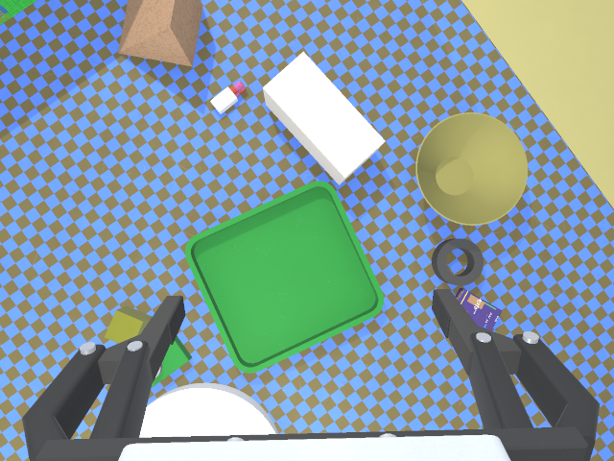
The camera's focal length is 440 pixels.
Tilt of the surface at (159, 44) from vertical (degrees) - 0 deg
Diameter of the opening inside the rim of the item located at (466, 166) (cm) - 11.7 cm
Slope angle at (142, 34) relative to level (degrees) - 47 deg
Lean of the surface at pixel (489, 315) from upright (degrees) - 90 deg
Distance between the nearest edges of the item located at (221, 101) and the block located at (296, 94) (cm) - 2.8 cm
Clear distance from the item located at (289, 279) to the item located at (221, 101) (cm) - 11.8 cm
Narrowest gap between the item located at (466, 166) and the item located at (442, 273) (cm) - 2.8 cm
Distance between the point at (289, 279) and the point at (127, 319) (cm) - 18.0 cm
